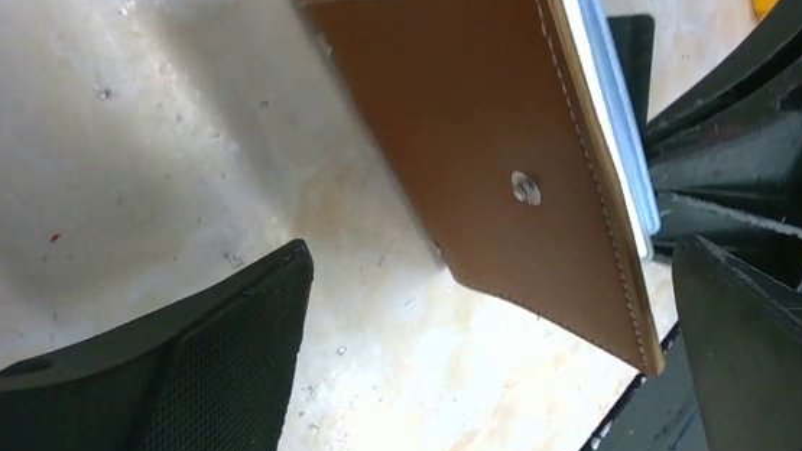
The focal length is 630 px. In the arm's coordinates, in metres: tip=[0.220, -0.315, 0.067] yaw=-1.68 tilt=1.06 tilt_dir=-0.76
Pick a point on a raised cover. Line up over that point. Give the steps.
Raised cover: at (480, 127)
Where the gripper would land: (361, 223)
Gap right in the picture: about -0.006 m (as if seen from straight overhead; perspective puts the point's pixel right of the landing spot)
Gap up in the picture: about 0.029 m
Picture right, in the arm's axes = (cos(yaw), sin(yaw)) = (cos(-1.68), sin(-1.68)) = (-0.109, -0.994)
Picture up, in the arm's axes = (-sin(yaw), cos(yaw)) = (0.994, -0.109)
Move = gap right * picture right + gap up * picture up = -0.006 * (-0.109, -0.994) + 0.029 * (0.994, -0.109) = (0.029, 0.003) m
Goal = tip + move = (0.220, -0.315) + (0.029, 0.003) = (0.249, -0.312) m
Length of the move = sqrt(0.029^2 + 0.003^2) = 0.029 m
Lined up before moving (within 0.02 m)? 0.029 >= 0.02, so no
